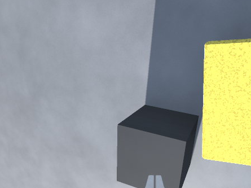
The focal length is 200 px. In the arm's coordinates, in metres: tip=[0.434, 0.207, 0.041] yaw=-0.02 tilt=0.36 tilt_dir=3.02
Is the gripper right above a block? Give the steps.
Block: pixel (156, 148)
Spot straight below the gripper: (195, 108)
Offset right in the picture ~ -0.019 m
Offset up in the picture ~ -0.015 m
Picture right, in the arm's axes = (cos(yaw), sin(yaw)) = (cos(-0.02), sin(-0.02)) = (1.000, -0.020)
Picture up, in the arm's axes = (-sin(yaw), cos(yaw)) = (0.020, 1.000)
Move = offset right * picture right + offset up * picture up = -0.019 * (1.000, -0.020) + (-0.015) * (0.020, 1.000) = (-0.019, -0.015) m
New position = tip + move = (0.434, 0.207) + (-0.019, -0.015) = (0.415, 0.192) m
Length of the move = sqrt((-0.019)**2 + (-0.015)**2) = 0.024 m
Lined up (within 0.02 m)? 0.024 >= 0.02, so no
